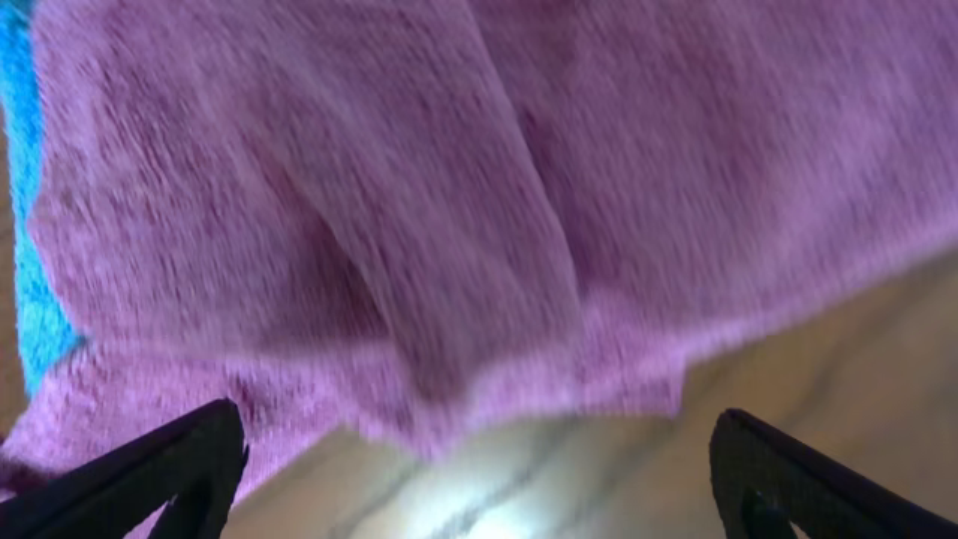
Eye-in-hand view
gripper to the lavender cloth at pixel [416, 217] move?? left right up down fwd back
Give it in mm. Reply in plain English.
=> 11 mm left, 40 mm up and 20 mm forward from the fingertips.
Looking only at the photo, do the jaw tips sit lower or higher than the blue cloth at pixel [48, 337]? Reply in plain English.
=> In the photo, the jaw tips appear lower than the blue cloth at pixel [48, 337].
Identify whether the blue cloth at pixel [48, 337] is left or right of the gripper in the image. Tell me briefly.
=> My answer: left.
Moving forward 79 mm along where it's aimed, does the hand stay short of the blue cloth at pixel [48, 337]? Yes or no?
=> no
